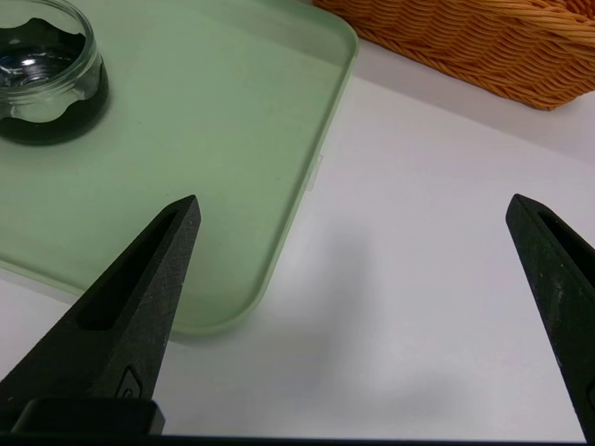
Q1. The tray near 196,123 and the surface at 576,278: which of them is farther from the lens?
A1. the tray near 196,123

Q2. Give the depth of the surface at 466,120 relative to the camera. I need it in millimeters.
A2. 308 mm

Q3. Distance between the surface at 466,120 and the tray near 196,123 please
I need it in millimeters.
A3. 202 mm

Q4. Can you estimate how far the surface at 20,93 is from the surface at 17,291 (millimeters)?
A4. 96 mm

